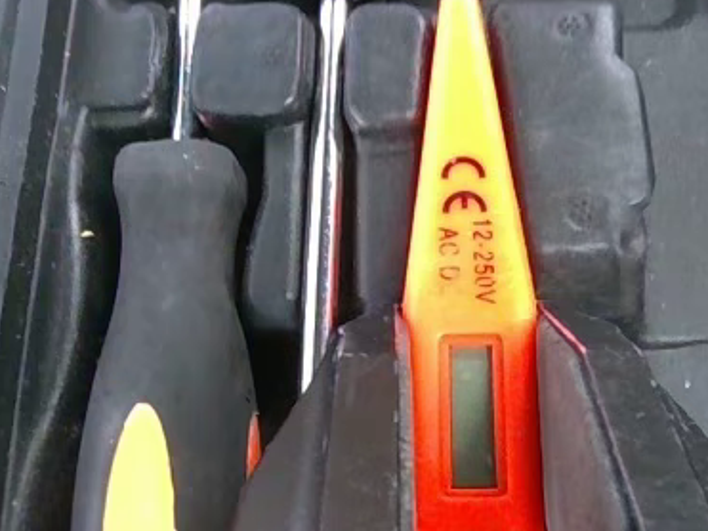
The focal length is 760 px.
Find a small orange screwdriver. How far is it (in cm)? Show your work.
Location: (466, 382)
Endpoints: (403, 310), (535, 307)
Apparent size = √((535 − 403)² + (310 − 307)²) = 132 px
Real size ≈ 1.6 cm
Distance from the camera = focal length × real size ÷ apparent size = 760 × 1.6 ÷ 132 = 9.2 cm
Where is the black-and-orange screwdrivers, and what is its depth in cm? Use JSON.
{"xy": [159, 480], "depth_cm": 9.4}
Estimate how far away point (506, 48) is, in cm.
11.1
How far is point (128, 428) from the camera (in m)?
0.096
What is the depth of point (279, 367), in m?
0.110
